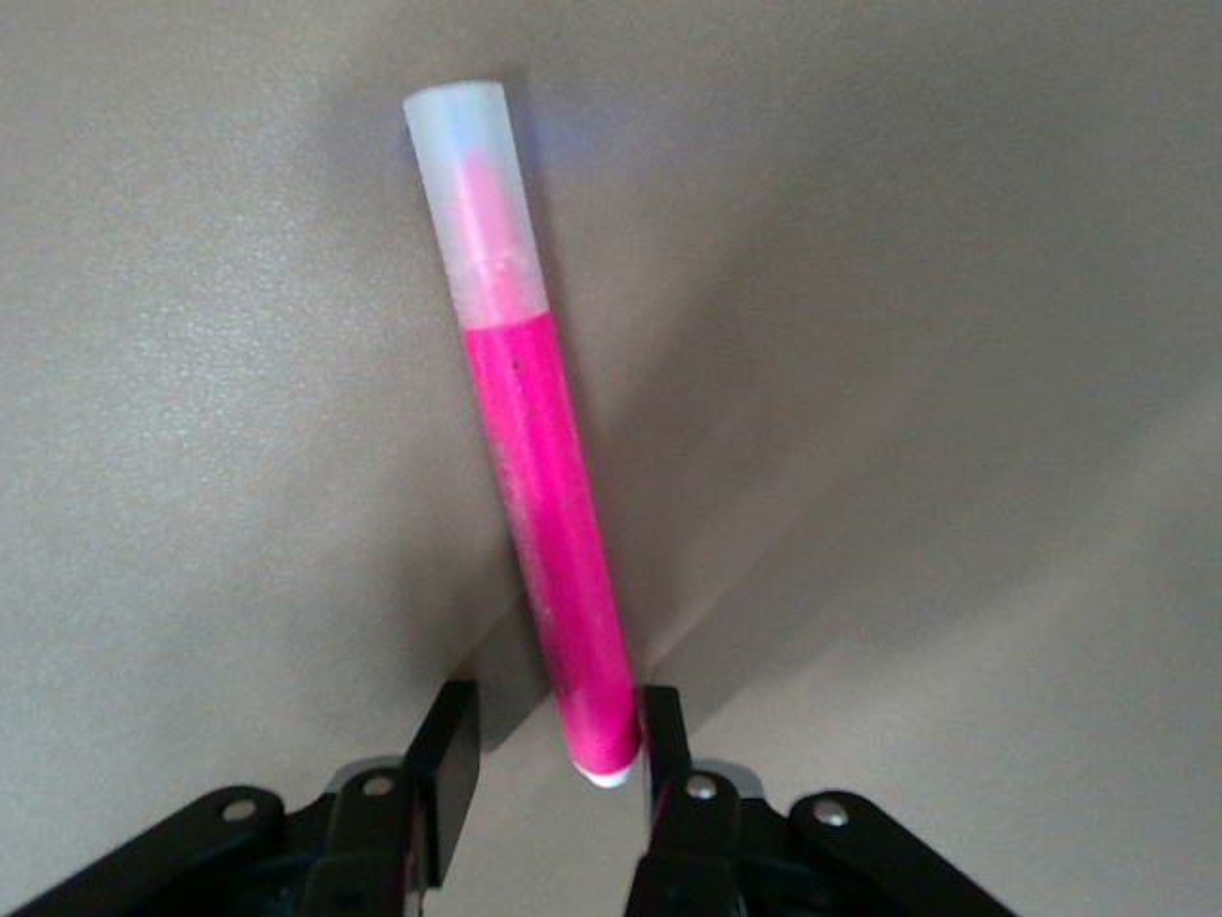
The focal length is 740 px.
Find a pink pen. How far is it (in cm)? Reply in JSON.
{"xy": [461, 119], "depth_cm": 10.8}
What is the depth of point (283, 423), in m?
0.133
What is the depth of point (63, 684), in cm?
14.7
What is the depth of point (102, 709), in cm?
15.0
